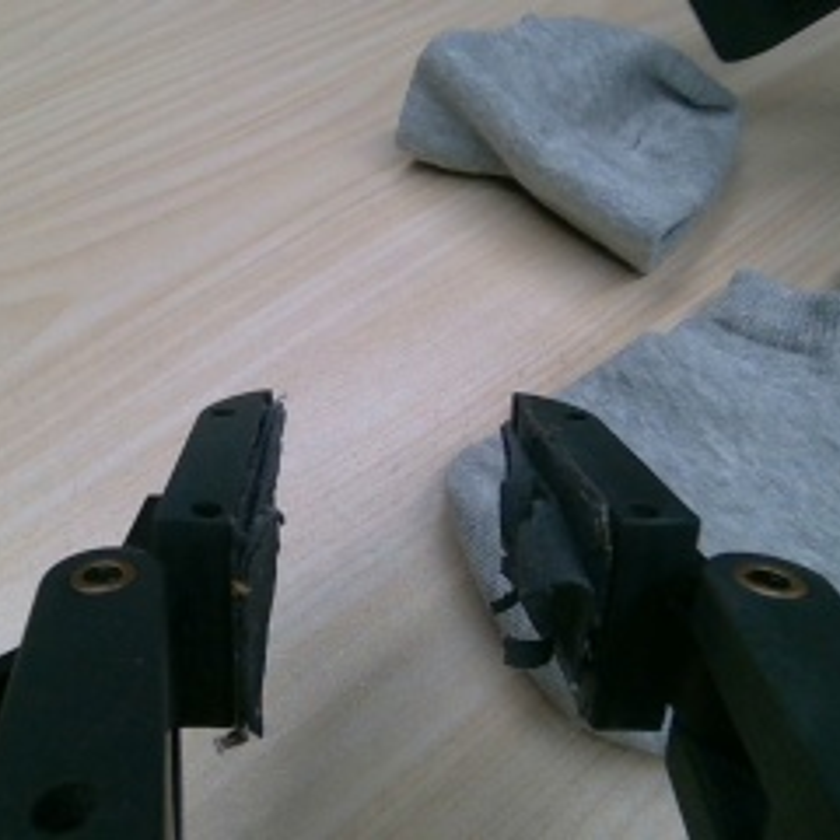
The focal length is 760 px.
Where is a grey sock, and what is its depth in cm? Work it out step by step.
Pixel: (561, 103)
Endpoints: (431, 45), (715, 189)
Span in the image = sqrt((715 - 431)**2 + (189 - 45)**2) = 318 px
Physical span ~ 8.0 cm
Distance = focal length * physical span / span in the image = 760 * 8.0 / 318 = 19.1 cm
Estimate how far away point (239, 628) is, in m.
0.07
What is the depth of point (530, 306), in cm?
18.5
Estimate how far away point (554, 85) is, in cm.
20.0
